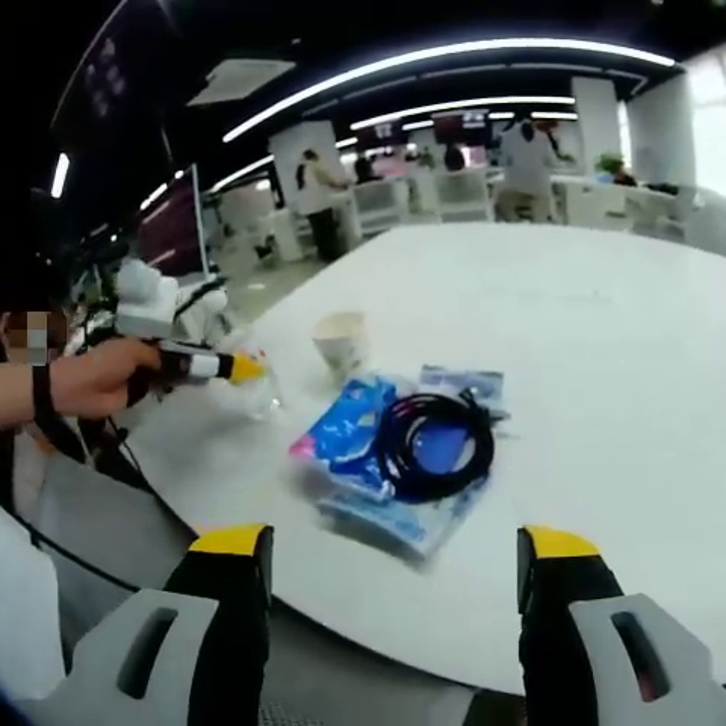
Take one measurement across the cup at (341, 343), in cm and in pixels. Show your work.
True size ~ 5.9 cm
Edge pixels: (322, 354), (365, 331)
Size in the image = sqrt((365 - 322)**2 + (354 - 331)**2) = 49 px
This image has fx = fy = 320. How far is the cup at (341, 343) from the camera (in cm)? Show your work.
Depth = focal length * true size / size in the image = 320 * 5.9 / 49 = 38.5 cm
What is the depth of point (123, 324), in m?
0.231
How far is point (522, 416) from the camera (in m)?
0.318
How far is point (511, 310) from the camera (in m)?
0.493
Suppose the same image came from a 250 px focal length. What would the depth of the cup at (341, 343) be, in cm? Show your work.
Depth = focal length * true size / size in the image = 250 * 5.9 / 49 = 30.1 cm
